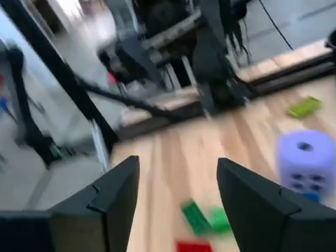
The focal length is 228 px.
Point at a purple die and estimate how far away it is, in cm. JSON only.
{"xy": [306, 164], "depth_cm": 34.0}
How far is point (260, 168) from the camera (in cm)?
45.7
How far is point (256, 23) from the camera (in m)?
2.963
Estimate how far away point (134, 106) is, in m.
0.635
